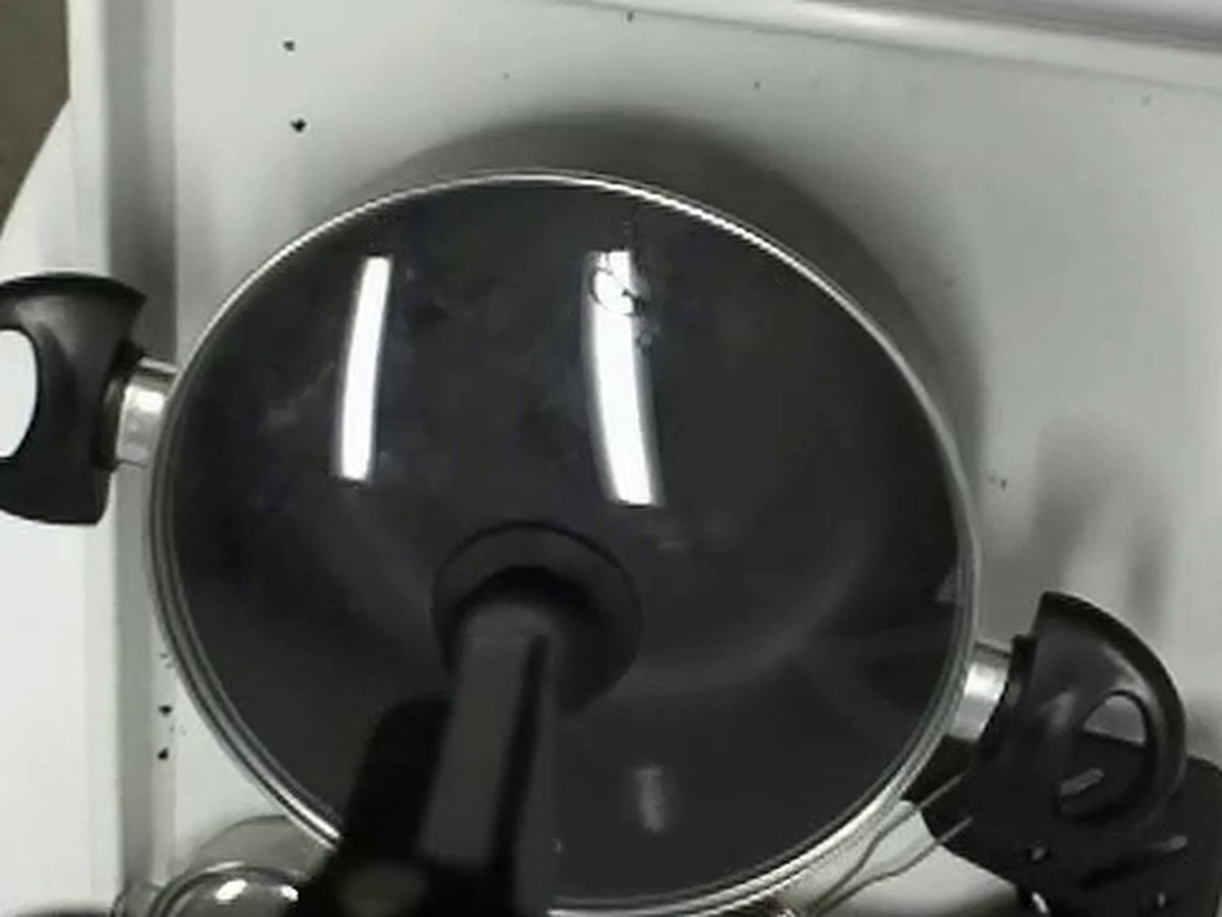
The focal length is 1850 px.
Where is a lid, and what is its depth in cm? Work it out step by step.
Pixel: (528, 362)
Edges: (178, 386), (954, 689)
Apparent size = sqrt((954 - 178)^2 + (689 - 386)^2) = 833 px
Real size ≈ 24.6 cm
Depth = focal length * real size / apparent size = 1850 * 24.6 / 833 = 54.6 cm
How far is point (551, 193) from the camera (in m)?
0.500
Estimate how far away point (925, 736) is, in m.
0.558
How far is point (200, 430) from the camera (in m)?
0.549
